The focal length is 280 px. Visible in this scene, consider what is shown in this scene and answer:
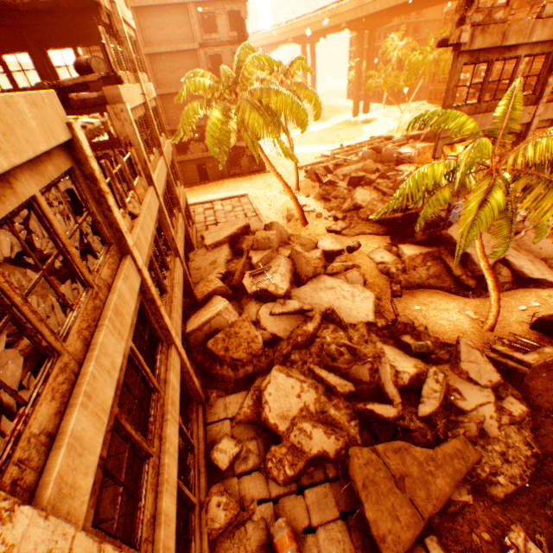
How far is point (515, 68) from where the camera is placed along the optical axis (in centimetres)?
1159

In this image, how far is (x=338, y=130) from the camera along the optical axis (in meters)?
63.9

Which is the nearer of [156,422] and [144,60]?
[156,422]

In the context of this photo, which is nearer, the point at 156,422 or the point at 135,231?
the point at 156,422

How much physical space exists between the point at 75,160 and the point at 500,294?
16.8 m

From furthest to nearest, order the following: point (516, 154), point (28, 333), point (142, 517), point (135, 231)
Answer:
point (516, 154), point (135, 231), point (142, 517), point (28, 333)

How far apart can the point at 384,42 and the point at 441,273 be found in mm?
68588

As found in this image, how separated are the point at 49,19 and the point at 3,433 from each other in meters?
16.9

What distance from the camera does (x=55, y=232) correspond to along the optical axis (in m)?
3.87

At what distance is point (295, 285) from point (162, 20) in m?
27.6

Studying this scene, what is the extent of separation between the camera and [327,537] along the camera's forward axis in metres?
6.95

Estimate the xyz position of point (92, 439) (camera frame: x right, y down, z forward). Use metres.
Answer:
(-2.23, 1.98, 3.36)

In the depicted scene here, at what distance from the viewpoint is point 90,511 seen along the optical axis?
321 cm

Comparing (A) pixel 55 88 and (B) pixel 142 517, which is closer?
(B) pixel 142 517

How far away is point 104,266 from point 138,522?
4.20 m

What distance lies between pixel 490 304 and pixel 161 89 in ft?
105

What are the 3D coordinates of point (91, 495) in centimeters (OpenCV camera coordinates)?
(-220, 260, 329)

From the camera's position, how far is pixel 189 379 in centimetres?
887

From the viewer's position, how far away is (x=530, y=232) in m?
14.8

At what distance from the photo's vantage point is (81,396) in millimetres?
3350

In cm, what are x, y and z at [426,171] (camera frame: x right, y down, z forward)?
(447, -313, 824)

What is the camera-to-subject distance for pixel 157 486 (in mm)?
5070

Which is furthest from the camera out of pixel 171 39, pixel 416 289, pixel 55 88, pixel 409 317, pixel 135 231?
pixel 171 39
